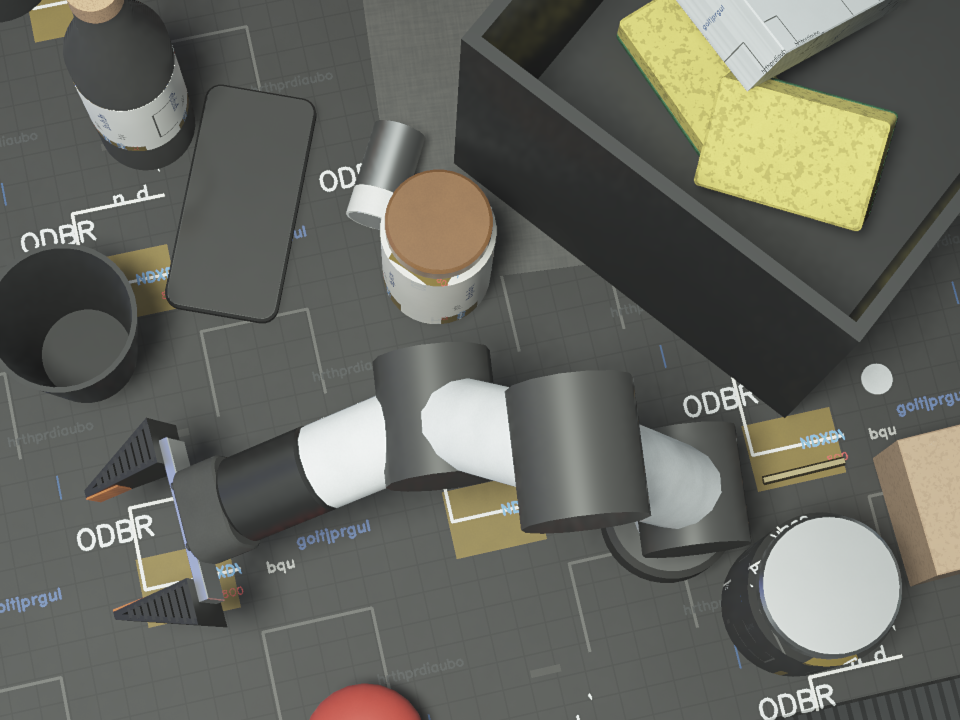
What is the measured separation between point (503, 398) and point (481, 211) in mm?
201

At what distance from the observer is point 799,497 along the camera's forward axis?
1.268m

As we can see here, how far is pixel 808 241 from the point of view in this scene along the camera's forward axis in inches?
51.10

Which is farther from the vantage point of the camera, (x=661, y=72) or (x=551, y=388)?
(x=661, y=72)

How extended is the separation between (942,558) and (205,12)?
567mm

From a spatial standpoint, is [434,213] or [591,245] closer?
[434,213]

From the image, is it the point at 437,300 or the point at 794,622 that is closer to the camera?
the point at 794,622

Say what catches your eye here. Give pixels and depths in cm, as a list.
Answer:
- coin (876, 379): 128.2 cm

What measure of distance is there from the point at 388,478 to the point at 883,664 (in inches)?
14.59

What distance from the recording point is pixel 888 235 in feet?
4.266

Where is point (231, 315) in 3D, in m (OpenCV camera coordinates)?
(-0.152, -0.027, 1.273)

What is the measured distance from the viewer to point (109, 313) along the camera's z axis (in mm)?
1271

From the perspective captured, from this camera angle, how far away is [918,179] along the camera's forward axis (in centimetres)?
130.8

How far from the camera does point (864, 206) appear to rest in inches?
48.63

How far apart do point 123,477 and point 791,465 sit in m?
0.411

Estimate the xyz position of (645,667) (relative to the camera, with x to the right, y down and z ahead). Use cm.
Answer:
(9.9, 18.4, 124.4)

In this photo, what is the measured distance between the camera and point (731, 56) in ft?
4.005

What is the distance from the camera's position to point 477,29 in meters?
1.091
